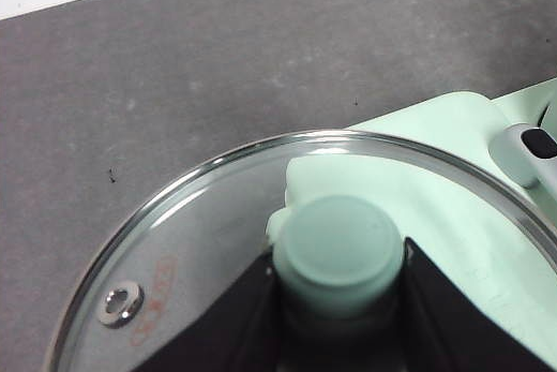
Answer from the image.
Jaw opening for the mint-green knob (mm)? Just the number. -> 25
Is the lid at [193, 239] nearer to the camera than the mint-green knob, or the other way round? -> mint-green knob
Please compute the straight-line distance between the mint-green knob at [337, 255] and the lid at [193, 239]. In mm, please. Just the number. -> 78
